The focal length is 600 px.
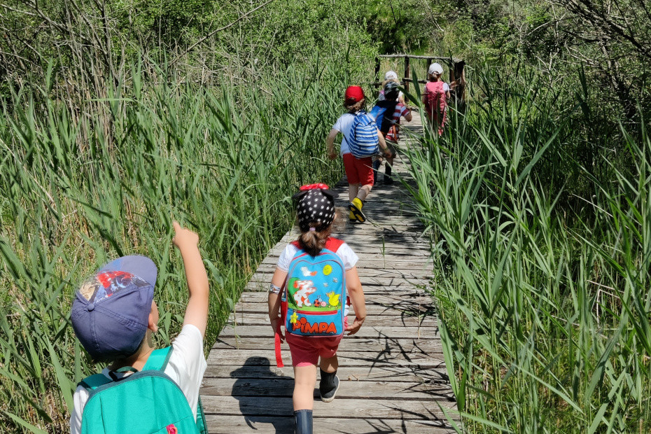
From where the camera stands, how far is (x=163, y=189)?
3559 mm

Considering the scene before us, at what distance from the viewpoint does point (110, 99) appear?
3332 millimetres

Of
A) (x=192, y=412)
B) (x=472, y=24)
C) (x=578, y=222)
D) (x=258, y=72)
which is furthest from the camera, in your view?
(x=472, y=24)

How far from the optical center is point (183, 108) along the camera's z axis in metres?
4.68

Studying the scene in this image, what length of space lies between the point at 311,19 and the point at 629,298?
24.6ft

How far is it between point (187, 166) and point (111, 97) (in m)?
0.67

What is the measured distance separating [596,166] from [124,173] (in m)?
3.38

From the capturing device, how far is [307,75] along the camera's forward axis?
7215 millimetres

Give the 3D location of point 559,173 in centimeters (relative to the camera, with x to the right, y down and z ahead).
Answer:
(180, -34, 461)

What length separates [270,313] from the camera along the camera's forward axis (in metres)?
2.57

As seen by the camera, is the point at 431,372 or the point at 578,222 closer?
the point at 431,372

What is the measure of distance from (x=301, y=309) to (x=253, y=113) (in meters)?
2.99

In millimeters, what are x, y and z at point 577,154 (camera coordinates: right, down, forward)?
(1860, -463, 4434)

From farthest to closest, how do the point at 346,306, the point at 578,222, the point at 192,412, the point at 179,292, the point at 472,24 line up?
the point at 472,24 > the point at 578,222 > the point at 179,292 > the point at 346,306 > the point at 192,412

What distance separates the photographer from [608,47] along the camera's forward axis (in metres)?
5.75

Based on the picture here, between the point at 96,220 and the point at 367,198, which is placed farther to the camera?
the point at 367,198

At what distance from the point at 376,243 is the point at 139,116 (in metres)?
2.08

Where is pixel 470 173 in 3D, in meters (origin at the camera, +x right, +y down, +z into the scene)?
(1.02, -0.31, 4.25)

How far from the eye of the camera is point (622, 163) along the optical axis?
356 cm

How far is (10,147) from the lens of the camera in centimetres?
440

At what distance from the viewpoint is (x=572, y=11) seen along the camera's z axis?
4.91m

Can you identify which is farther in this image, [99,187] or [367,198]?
[367,198]

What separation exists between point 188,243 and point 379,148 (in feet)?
11.9
